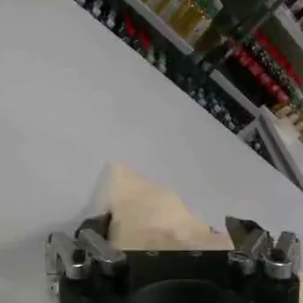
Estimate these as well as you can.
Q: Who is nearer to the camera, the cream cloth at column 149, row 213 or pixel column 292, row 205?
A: The cream cloth at column 149, row 213
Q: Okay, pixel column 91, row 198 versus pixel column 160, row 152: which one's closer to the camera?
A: Pixel column 91, row 198
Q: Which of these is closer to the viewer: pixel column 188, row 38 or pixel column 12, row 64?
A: Pixel column 12, row 64
